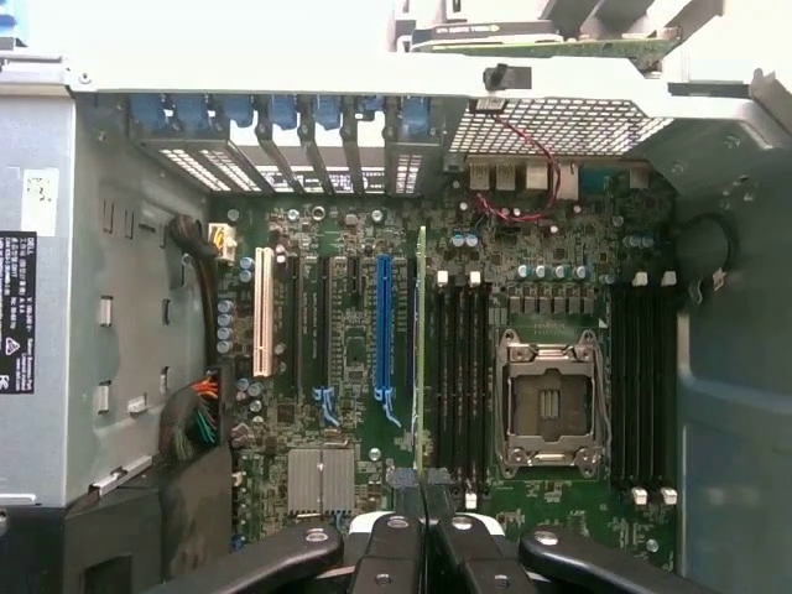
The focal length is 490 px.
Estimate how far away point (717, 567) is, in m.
0.30
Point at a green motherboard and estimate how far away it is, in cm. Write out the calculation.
Position in the image: (397, 296)
Edges: (237, 369), (668, 367)
Span in the image = sqrt((668 - 237)^2 + (369 - 367)^2) = 431 px
Real span ≈ 30.1 cm
Depth = focal length * real span / span in the image = 490 * 30.1 / 431 = 34.2 cm
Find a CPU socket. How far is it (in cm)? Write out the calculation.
Position in the image: (546, 402)
Edges: (547, 465), (550, 345)
Span in the image = sqrt((550 - 547)^2 + (465 - 345)^2) = 120 px
Real span ≈ 8.3 cm
Depth = focal length * real span / span in the image = 490 * 8.3 / 120 = 33.9 cm
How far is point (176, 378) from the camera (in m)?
0.29
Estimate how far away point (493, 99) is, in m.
0.20
